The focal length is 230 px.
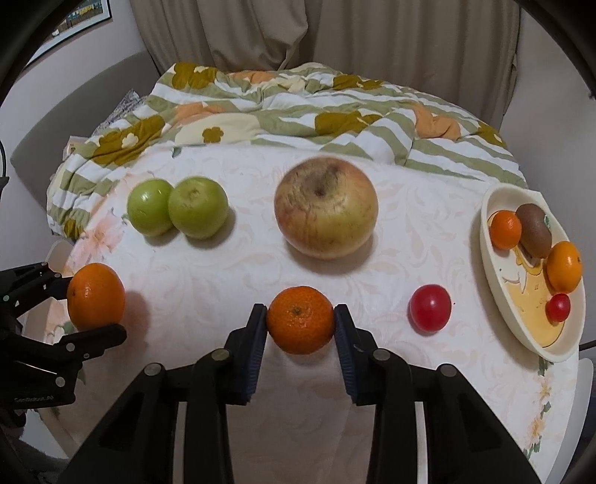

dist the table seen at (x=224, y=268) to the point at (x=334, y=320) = 10 cm
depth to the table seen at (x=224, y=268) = 18 cm
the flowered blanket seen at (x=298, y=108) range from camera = 62 cm
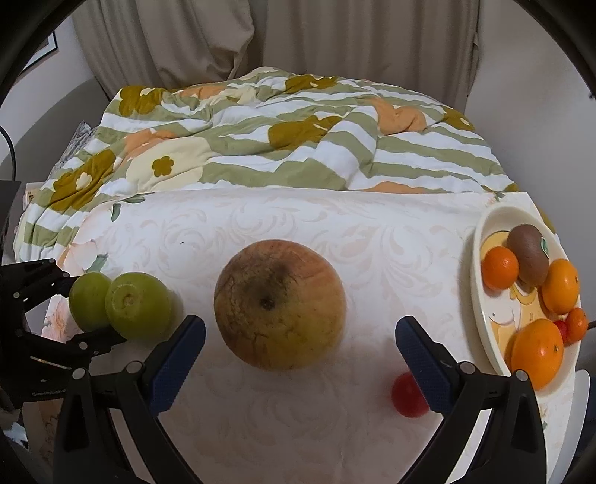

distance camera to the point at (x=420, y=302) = 15 cm
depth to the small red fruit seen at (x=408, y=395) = 10 cm
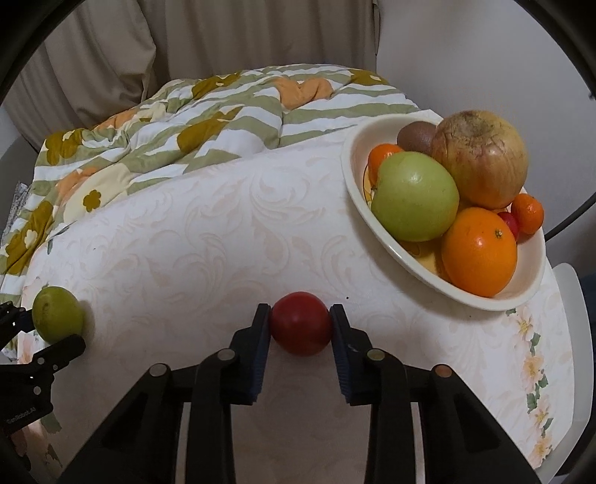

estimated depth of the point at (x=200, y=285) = 14 cm
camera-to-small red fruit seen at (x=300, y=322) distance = 10 cm
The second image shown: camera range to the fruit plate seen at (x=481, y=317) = 11 cm
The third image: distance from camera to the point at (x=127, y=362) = 12 cm
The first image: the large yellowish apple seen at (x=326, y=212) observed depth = 13 cm
